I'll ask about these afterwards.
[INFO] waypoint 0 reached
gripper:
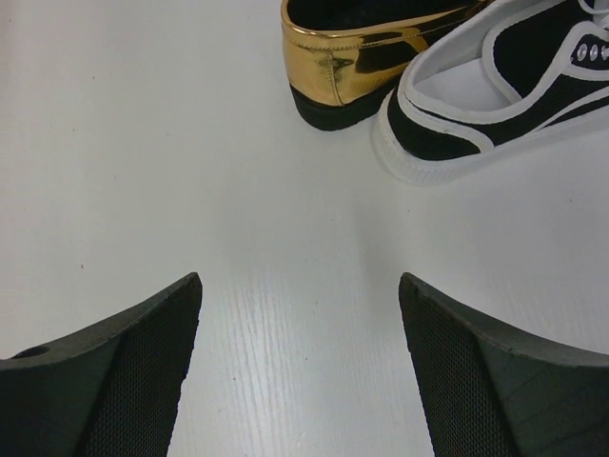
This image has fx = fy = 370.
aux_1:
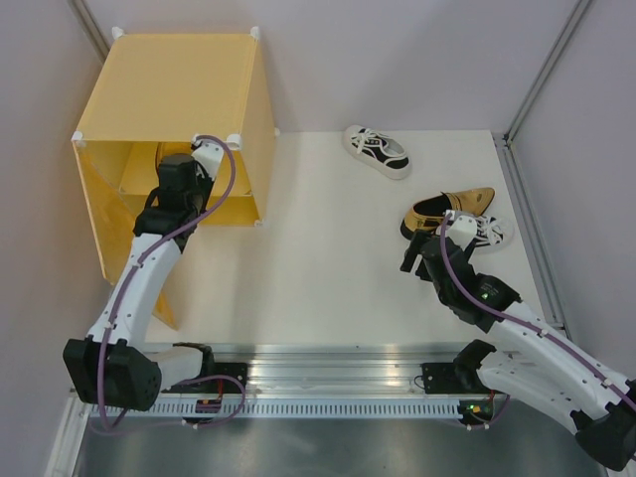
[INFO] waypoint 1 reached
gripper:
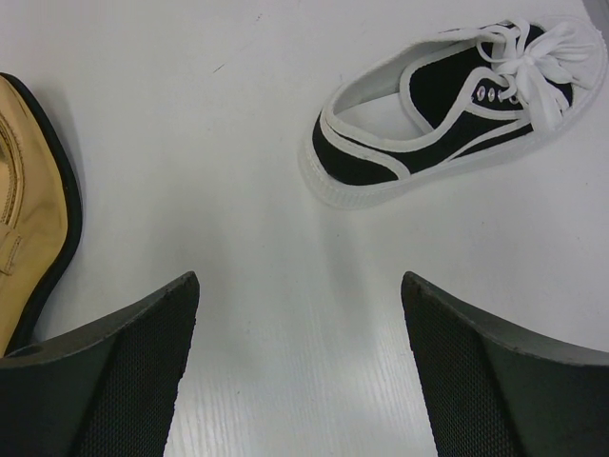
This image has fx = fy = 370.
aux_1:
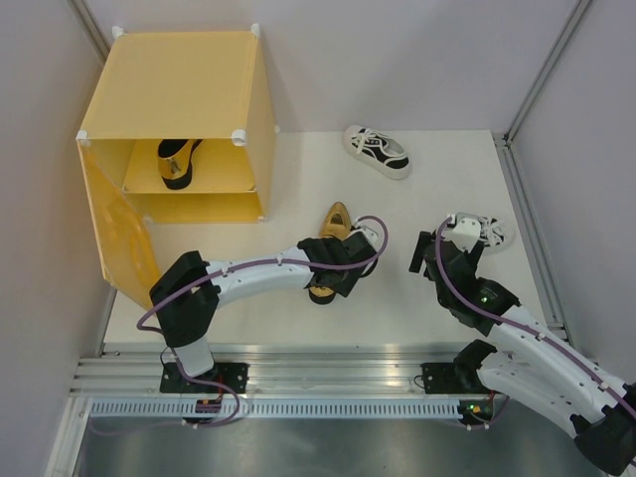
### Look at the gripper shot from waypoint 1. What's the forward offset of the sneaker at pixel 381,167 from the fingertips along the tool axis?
Around 0.104 m

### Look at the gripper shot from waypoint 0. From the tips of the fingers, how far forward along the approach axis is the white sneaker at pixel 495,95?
Around 0.152 m

